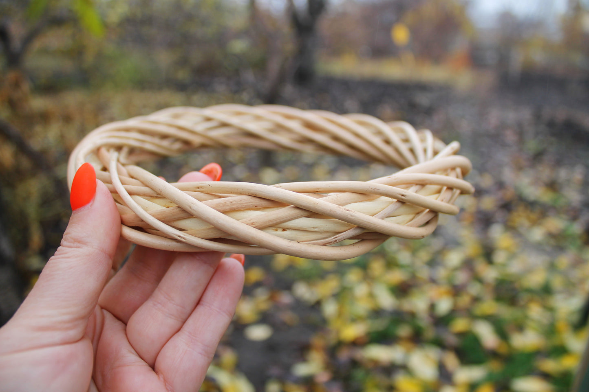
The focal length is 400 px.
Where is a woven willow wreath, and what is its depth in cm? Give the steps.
Position in the image: (274, 204)
Edges: (67, 175), (471, 189)
Apparent size = √((471 − 67)² + (189 − 175)²) = 404 px
Real size ≈ 15.0 cm
Depth = focal length × real size / apparent size = 400 × 15.0 / 404 = 14.9 cm
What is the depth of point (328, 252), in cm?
13.7
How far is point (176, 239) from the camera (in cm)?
14.0
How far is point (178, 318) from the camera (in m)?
0.179
